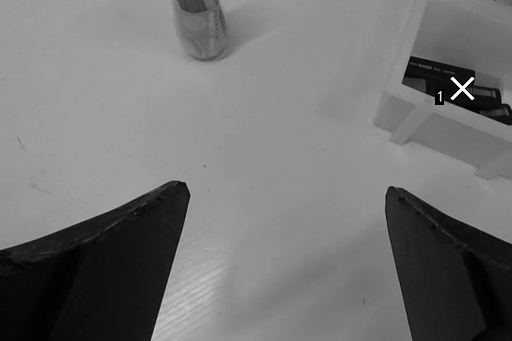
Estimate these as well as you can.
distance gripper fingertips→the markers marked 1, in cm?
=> 27.7 cm
